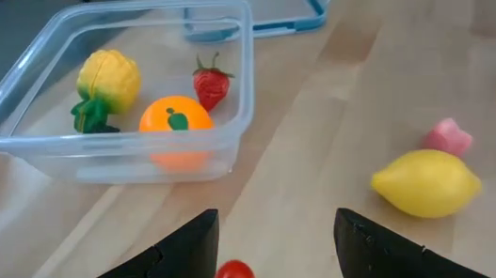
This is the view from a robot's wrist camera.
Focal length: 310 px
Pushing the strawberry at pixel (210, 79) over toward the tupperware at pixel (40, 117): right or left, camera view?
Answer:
Left
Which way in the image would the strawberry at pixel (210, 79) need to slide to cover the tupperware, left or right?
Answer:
Left
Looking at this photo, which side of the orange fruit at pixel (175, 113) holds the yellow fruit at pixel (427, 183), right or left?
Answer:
Right
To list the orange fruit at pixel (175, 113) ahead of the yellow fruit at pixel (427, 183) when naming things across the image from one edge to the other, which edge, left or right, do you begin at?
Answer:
Left
